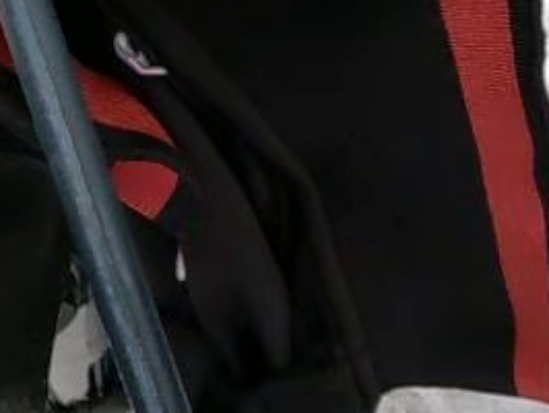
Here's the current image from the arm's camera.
[request] What depth does the camera see the point at <23, 314> at?
[reply] Around 7.5 centimetres.
[request] From the camera, how far is the point at <52, 302>?
[reply] Around 8.3 centimetres.
[request] Checking: how far is the point at <52, 79> from my camera right now?
[reply] Around 7.2 centimetres.
[request] How far into the scene is the point at <21, 3>, counting from the camera?
[reply] Around 7.2 centimetres.
[request] Estimate depth: the point at <141, 281>.
[reply] Around 7.3 centimetres.
[request] what is distance between the point at <23, 314> and the point at <52, 302>
[reply] Around 0.9 centimetres.
